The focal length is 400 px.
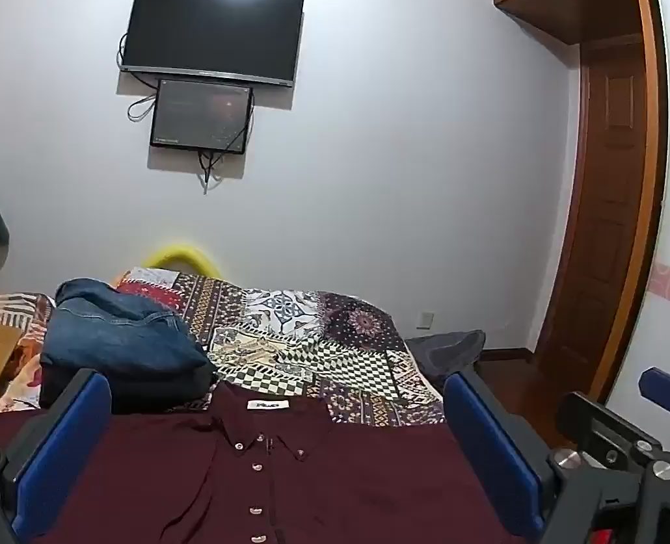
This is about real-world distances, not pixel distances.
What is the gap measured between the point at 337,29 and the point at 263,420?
5.384ft

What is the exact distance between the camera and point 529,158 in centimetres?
202.1

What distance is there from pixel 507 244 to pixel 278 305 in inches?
63.50

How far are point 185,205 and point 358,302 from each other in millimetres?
900

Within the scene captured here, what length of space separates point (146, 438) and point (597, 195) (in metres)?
2.338

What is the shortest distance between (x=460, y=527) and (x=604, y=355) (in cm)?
115.9

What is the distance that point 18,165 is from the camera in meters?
1.292

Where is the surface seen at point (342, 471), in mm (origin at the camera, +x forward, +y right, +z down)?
(476, 17, 260)

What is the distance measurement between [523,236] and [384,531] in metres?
2.145

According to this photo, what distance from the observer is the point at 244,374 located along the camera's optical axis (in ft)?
2.151

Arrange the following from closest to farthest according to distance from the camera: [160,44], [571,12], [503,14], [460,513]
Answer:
[460,513], [160,44], [571,12], [503,14]

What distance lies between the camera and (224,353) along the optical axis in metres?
0.730

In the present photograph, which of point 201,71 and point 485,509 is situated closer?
point 485,509

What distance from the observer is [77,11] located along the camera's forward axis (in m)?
1.185

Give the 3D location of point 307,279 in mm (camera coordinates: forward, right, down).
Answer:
(1831, -126, 35)

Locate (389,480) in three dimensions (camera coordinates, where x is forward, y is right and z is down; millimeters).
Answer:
(454, 77, 262)

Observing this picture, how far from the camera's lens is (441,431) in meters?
0.567

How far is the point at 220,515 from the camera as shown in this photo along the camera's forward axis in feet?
1.132

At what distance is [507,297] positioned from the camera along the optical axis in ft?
7.291

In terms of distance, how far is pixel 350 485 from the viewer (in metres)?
0.443

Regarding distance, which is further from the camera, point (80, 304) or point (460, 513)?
point (80, 304)

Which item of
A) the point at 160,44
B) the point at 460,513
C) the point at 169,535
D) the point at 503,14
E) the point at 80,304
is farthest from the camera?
the point at 503,14

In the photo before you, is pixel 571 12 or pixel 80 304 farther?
pixel 571 12
